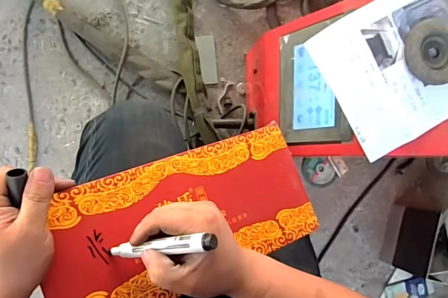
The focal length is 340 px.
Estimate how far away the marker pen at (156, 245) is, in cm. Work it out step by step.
Edge pixels: (111, 254), (217, 241)
Physical span parallel to the image plane: about 10.0 cm
Span in pixels = sqrt((217 - 111)^2 + (254 - 241)^2) = 107 px
Depth = focal length * physical span / span in pixels = 340 * 10.0 / 107 = 31.8 cm
